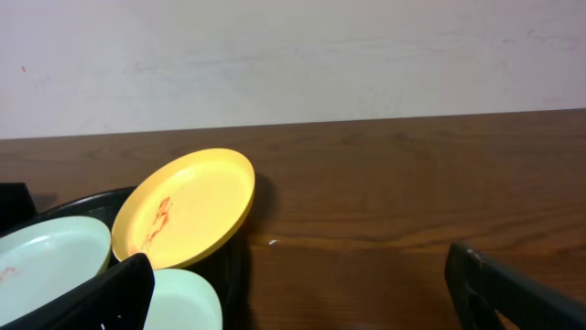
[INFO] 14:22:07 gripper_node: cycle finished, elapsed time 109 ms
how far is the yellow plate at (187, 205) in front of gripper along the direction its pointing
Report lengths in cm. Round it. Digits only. 25
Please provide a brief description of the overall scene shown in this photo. The photo shows a dark brown wooden surface in front of a plain, pale wall. On the left, a yellow plate and two pale plates rest in a black holder. Dark gripper fingers extend into view from the lower left and lower right.
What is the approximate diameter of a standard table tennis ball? About 40 millimetres
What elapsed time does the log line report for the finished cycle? The log line reports an elapsed time of 109 ms.
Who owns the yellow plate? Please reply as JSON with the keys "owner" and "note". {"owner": null, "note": "The owner of the plate cannot be determined from the photo."}
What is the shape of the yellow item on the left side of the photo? Round, like a plate
